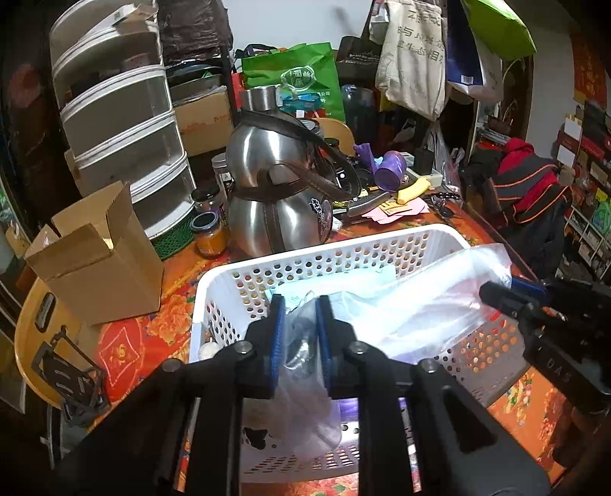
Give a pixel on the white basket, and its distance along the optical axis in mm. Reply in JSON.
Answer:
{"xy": [382, 248], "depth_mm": 263}

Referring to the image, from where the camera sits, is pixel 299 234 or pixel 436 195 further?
pixel 436 195

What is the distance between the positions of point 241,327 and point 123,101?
0.398 meters

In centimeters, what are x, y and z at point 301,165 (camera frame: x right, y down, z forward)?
(0.4, -9.1, 27.4)

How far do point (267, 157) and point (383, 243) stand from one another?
0.168 m

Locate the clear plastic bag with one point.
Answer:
(416, 305)

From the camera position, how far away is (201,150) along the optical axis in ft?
2.443

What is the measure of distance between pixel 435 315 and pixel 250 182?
0.250 m

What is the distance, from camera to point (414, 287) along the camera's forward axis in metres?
0.151

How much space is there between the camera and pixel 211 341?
0.637 feet

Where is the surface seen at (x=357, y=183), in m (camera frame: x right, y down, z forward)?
(0.076, -0.075, 0.293)

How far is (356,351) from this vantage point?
0.075 meters

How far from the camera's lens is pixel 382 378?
0.201 feet

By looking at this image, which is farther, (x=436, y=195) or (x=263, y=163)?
(x=436, y=195)

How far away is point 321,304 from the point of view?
11.4 centimetres

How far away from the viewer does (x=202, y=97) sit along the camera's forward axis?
619 mm

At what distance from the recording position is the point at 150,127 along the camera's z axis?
311 mm

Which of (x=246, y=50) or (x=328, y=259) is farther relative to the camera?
(x=246, y=50)

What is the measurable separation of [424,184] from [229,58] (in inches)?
29.64
